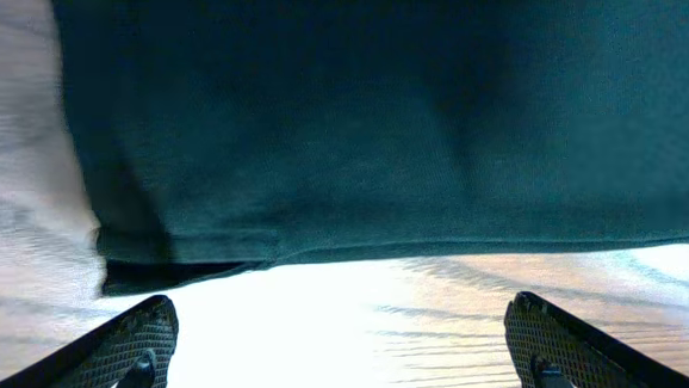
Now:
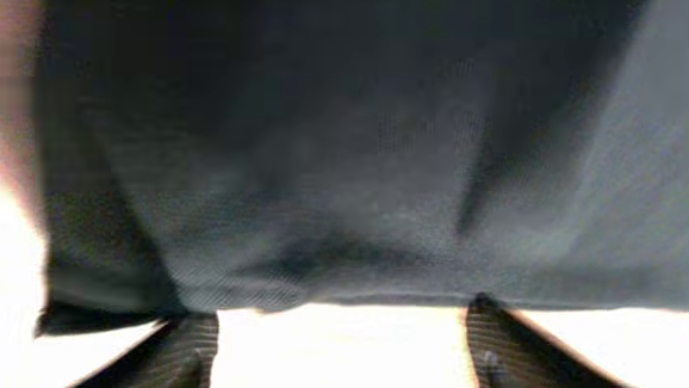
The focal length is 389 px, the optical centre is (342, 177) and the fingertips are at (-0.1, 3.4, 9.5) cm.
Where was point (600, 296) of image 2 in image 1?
[624, 228]
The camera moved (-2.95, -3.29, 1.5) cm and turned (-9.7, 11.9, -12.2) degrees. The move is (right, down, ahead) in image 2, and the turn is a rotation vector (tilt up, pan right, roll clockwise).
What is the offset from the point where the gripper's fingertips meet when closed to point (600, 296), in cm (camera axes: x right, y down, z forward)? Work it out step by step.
In image 1: (624, 228)
Lens distortion: small
Corrected for the turn = (624, 228) rotated by (9.7, -11.9, 12.2) degrees = (504, 203)
Shift in x = 504 - 600 = -96 px
Pixels from centre = 504 - 342 = 162 px
Depth = (focal length * move right - pixels from centre * move ahead) / shift = (389 * (-2.95) - 162 * 1.5) / (-96) = (-1147.55 - 243) / (-96) = -1390.55 / (-96) = 14.5 cm
Right of the camera = (x - centre x) * depth / focal length = (600 - 342) * 14.5 / 389 = 9.6 cm
Down from the camera = (y - centre y) * depth / focal length = (296 - 177) * 14.5 / 389 = 4.4 cm
From the fingertips = (right, down, depth) - fingertips = (9.6, 4.4, 14.5) - (-0.1, 3.4, 9.5) = (9.7, 1.0, 5.0) cm
Between the fingers? no
